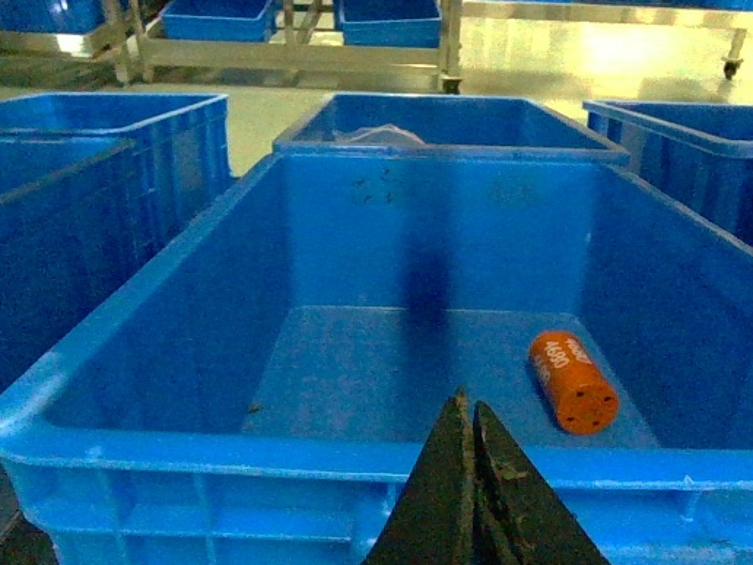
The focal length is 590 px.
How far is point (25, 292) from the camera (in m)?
0.404
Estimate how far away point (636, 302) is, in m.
0.462
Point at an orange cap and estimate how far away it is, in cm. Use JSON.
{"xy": [572, 380], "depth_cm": 41.1}
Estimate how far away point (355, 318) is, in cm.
57.9
